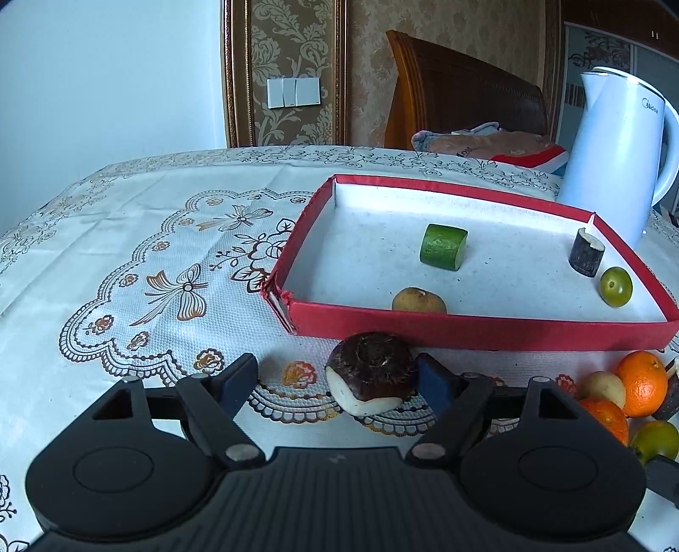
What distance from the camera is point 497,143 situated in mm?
1112

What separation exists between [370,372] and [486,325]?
6.8cm

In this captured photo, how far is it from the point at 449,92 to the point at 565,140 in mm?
2630

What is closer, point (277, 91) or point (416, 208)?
point (416, 208)

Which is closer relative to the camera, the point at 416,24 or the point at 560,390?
the point at 560,390

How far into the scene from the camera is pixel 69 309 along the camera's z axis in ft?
0.63

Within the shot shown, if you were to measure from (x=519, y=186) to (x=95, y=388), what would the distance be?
1.865ft

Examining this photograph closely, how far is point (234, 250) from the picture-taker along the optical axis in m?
0.26

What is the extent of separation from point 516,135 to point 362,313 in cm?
169.5

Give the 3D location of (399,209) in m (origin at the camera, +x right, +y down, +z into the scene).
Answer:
(0.065, -0.075, 0.315)

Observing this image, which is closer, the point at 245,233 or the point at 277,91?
the point at 245,233

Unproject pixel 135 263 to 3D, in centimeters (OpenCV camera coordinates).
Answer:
(-18.0, -1.8, 24.4)

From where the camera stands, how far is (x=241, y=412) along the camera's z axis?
142mm

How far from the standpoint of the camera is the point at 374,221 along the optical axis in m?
0.30

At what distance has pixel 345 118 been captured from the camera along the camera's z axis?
97.3cm

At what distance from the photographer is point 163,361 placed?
0.538ft

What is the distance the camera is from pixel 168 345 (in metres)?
0.17

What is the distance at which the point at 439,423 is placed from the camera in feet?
0.23

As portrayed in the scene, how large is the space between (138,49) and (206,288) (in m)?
0.81

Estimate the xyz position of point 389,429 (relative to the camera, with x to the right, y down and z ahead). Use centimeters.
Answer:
(2.5, 6.9, 13.7)

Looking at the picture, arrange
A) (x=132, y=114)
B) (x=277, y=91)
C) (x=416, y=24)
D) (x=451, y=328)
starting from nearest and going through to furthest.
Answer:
(x=451, y=328) < (x=132, y=114) < (x=277, y=91) < (x=416, y=24)

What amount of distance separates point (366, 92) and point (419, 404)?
45.59 inches

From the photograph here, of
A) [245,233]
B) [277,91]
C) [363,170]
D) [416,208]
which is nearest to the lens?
[245,233]
